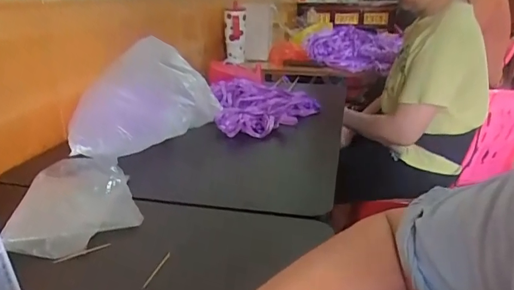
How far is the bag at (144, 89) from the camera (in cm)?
74.3
